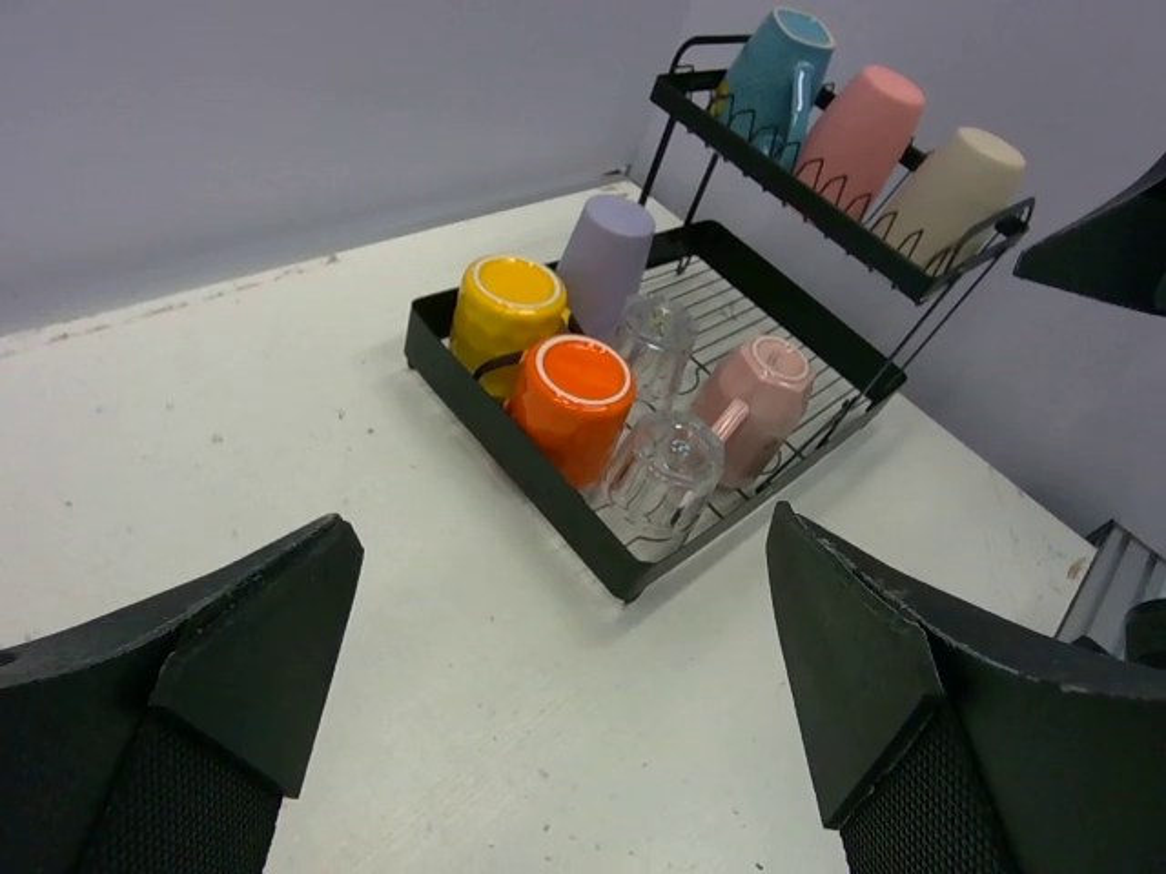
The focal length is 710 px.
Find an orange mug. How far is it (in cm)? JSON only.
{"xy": [571, 405], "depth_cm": 48.0}
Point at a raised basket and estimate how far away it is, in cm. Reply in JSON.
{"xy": [802, 204], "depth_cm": 49.0}
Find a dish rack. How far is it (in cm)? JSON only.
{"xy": [501, 437], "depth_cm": 52.6}
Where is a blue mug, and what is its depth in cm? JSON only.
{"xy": [780, 64], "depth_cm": 53.8}
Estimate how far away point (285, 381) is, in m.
0.565
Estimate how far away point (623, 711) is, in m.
0.468
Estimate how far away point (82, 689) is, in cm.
6.9
